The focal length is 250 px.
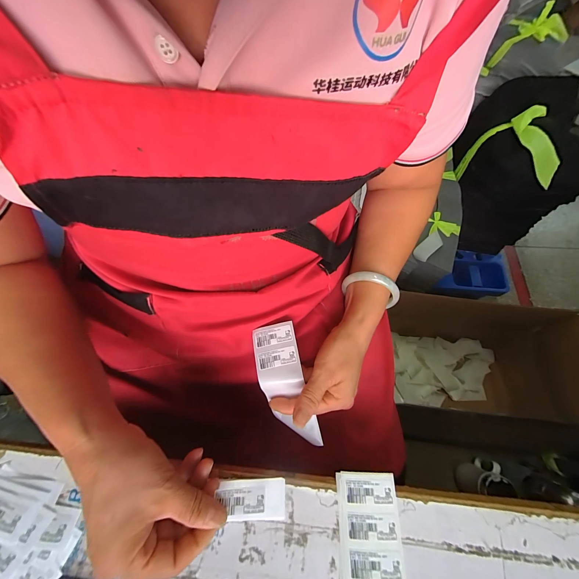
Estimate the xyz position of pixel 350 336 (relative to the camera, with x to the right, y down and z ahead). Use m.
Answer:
(0.066, 0.051, 0.273)

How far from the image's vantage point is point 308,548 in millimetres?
226

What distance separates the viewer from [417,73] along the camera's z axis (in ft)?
0.537

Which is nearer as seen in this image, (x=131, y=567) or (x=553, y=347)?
(x=131, y=567)

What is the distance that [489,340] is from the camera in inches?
35.32

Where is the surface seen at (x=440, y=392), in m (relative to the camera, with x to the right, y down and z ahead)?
(0.556, 0.378, 0.923)

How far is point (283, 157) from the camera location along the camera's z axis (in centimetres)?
17.4

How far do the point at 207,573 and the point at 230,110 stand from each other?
366mm

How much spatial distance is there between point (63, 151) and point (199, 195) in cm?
7.2

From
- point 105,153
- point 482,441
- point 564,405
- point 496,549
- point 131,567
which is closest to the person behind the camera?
point 105,153

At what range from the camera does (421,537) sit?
0.227 meters

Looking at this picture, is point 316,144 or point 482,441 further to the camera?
point 482,441

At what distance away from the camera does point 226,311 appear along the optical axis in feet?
0.870

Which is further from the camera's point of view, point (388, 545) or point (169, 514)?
point (388, 545)

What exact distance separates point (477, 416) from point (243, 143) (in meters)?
1.097

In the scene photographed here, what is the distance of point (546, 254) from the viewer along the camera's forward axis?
3.853 ft

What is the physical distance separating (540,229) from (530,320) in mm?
791

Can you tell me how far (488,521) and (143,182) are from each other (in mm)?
396

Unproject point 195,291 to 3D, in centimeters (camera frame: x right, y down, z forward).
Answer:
(-9.3, 0.2, 24.7)

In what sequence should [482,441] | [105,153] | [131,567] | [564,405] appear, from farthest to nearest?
1. [482,441]
2. [564,405]
3. [131,567]
4. [105,153]

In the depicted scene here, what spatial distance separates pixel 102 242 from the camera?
0.230 meters

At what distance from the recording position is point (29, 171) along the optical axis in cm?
13.6

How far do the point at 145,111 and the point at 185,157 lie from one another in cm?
2.8
